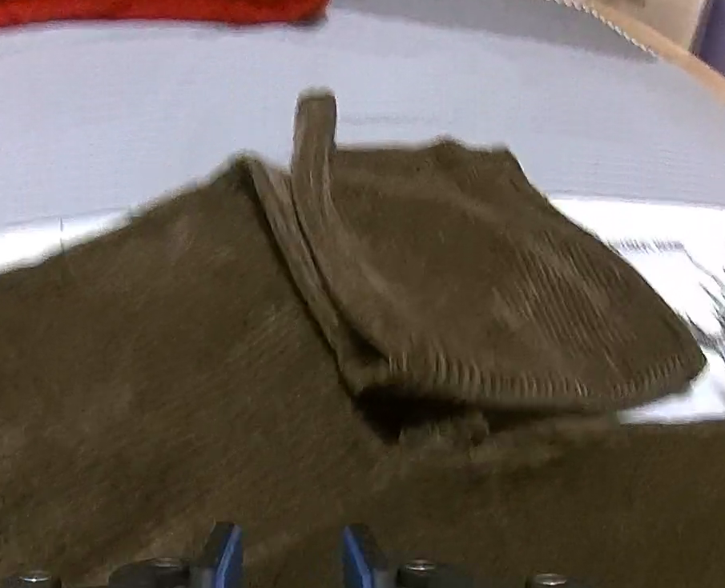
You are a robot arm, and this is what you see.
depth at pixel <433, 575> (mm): 99
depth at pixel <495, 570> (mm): 246
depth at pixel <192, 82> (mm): 601
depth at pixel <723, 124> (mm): 949
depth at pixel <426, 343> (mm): 305
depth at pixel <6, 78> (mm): 574
